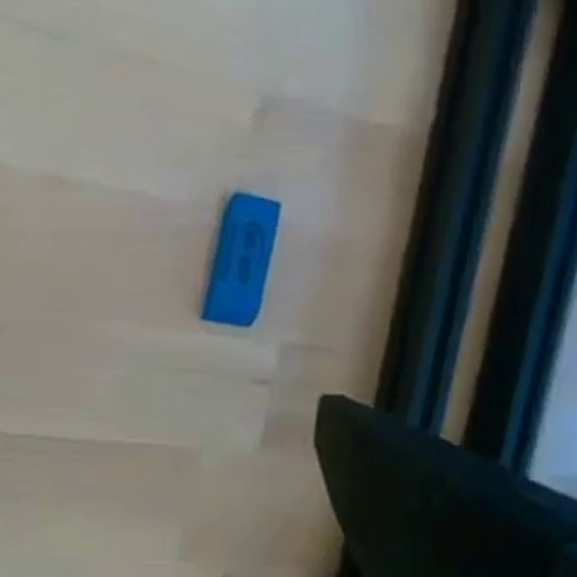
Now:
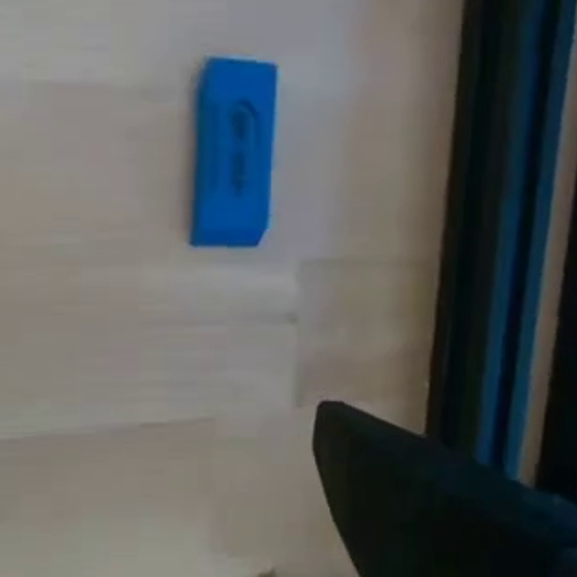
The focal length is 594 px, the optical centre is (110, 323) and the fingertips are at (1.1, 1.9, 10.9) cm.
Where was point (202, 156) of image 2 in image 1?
[219, 257]
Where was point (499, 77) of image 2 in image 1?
[437, 237]
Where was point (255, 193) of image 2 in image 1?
[254, 288]
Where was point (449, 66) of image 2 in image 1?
[406, 223]
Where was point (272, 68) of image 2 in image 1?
[277, 205]
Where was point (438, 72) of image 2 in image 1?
[397, 225]
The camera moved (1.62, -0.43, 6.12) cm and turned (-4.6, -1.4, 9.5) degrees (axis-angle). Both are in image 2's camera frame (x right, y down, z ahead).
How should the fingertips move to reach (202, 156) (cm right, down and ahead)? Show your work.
Same point in image 1: (219, 257)
Lens distortion: small
Without the rotation = (219, 257) rotated by (4.6, 1.4, -9.5) degrees = (219, 189)
Shift in y = 189 - 156 = 33 px
Pixels from centre = 189 - 323 = -134 px
Depth = (focal length · move down - pixels from centre · move ahead) / shift = (594 · (-0.43) - (-134) · 6.12) / 33 = (-255.42 - (-820.08)) / 33 = 564.66 / 33 = 17.1 cm
Right of the camera = (x - centre x) · depth / focal length = (202 - 110) · 17.1 / 594 = 2.6 cm
Down from the camera = (y - centre y) · depth / focal length = (156 - 323) · 17.1 / 594 = -4.8 cm
Offset = (right, down, depth) - fingertips = (2.6, -4.8, 17.1) - (1.1, 1.9, 10.9) = (1.5, -6.7, 6.2) cm
Would closing now pinch that exact spot? no
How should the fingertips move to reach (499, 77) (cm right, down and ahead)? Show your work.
Same point in image 1: (437, 237)
Lens distortion: small
Without the rotation = (437, 237) rotated by (4.6, 1.4, -9.5) degrees = (439, 130)
Shift in x = 439 - 499 = -60 px
Pixels from centre = 439 - 110 = 329 px
Depth = (focal length · move right - pixels from centre · move ahead) / shift = (594 · 1.62 - 329 · 6.12) / (-60) = (962.28 - 2013.48) / (-60) = -1051.2 / (-60) = 17.5 cm
Right of the camera = (x - centre x) · depth / focal length = (499 - 110) · 17.5 / 594 = 11.5 cm
Down from the camera = (y - centre y) · depth / focal length = (77 - 323) · 17.5 / 594 = -7.2 cm
Offset = (right, down, depth) - fingertips = (11.5, -7.2, 17.5) - (1.1, 1.9, 10.9) = (10.4, -9.1, 6.6) cm
Would closing now pinch that exact spot? no
